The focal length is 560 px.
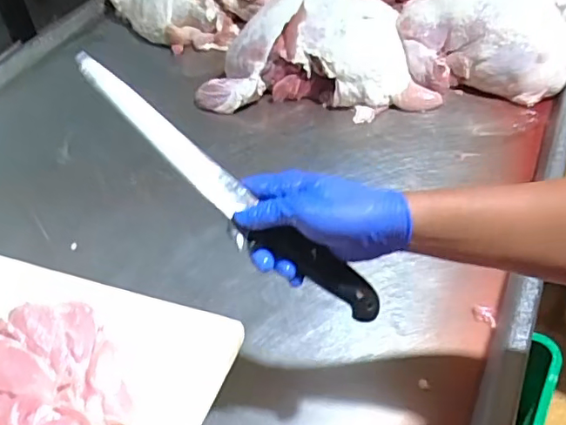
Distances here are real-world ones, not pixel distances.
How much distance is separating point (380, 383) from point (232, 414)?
17.2 cm

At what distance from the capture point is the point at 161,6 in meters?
1.170

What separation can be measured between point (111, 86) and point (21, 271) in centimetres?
24.1

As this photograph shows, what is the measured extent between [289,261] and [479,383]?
32.9 cm

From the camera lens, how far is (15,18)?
215.3cm

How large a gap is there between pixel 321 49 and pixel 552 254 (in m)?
0.682

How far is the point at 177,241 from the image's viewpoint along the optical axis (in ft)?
2.775

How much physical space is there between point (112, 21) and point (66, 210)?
646 millimetres

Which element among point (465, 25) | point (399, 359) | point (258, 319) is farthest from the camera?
point (465, 25)

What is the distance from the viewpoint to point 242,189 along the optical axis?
464 millimetres

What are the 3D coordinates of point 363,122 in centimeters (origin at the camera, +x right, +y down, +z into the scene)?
(14.6, -16.2, 100.6)

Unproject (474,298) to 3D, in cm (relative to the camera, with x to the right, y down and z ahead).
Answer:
(25.1, 11.2, 71.5)

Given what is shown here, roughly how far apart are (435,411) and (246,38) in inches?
28.31

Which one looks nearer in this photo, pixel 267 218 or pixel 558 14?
pixel 267 218

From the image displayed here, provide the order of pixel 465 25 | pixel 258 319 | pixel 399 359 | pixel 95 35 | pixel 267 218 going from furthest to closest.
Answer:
pixel 95 35 > pixel 465 25 > pixel 258 319 > pixel 399 359 > pixel 267 218

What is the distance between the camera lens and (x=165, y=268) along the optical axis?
0.836 meters

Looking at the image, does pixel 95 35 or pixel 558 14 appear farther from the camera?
pixel 95 35

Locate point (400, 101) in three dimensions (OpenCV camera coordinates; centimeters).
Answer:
(21.4, -20.1, 100.9)

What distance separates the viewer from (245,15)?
4.220ft

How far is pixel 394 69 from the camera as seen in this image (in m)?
1.022

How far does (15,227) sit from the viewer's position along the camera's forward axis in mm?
900

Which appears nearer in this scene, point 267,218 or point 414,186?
point 267,218

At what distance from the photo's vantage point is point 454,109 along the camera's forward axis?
1011 millimetres
